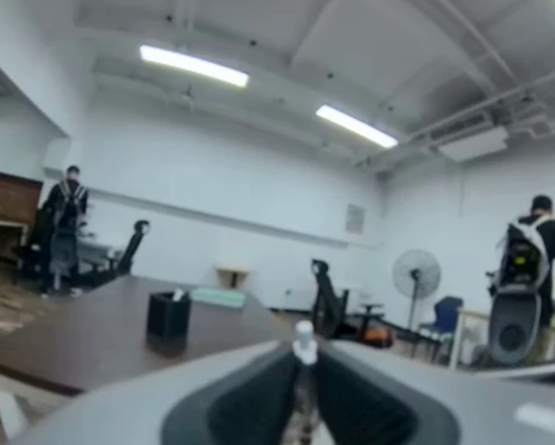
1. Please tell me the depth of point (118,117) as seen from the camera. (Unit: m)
3.16 m.
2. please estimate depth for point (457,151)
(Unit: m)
Point (457,151) sits about 2.62 m away.
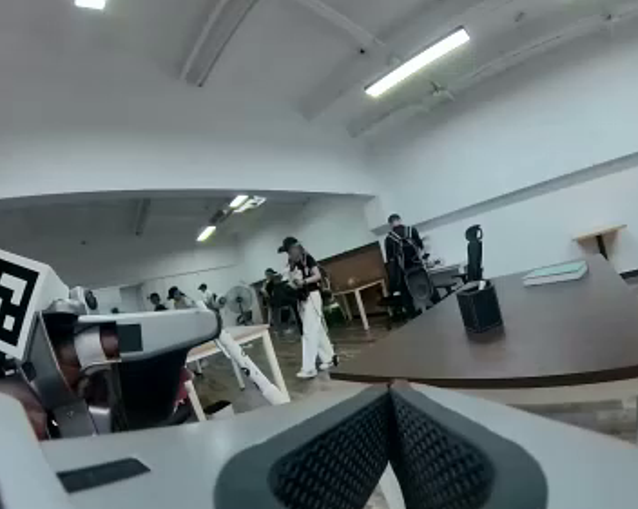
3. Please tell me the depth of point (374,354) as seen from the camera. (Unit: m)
0.81 m.
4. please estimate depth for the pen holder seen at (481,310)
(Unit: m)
The pen holder seen at (481,310) sits about 0.63 m away.
